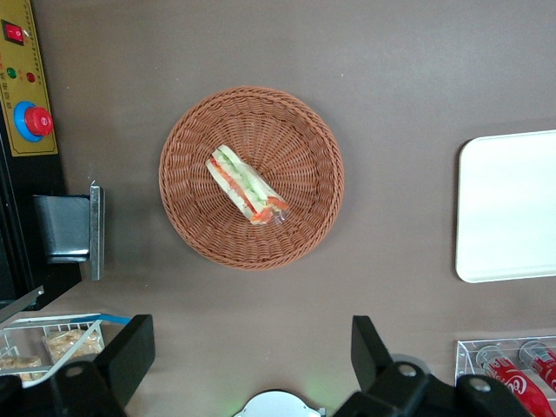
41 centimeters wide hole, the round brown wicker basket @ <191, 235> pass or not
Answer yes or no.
Yes.
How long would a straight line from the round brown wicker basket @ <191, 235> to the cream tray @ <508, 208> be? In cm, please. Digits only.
55
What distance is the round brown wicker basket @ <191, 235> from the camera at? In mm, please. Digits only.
560
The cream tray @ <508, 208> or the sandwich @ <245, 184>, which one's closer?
sandwich
